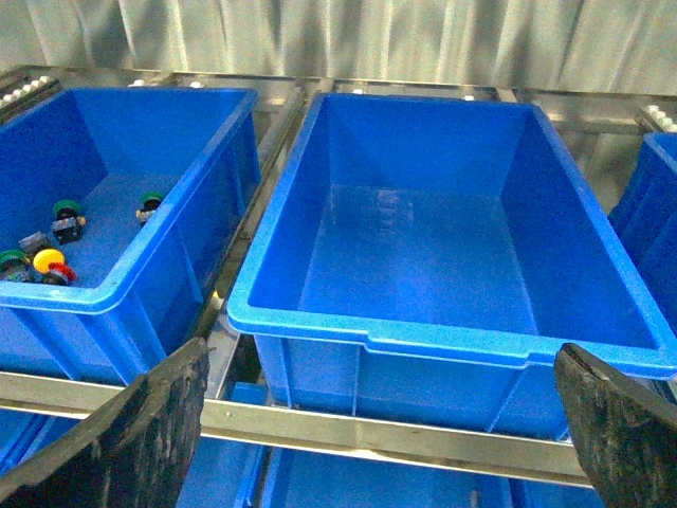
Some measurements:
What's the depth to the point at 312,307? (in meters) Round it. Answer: 0.57
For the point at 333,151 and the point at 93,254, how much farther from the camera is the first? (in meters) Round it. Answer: 0.13
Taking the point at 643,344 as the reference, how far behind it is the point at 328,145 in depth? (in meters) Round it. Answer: 0.42
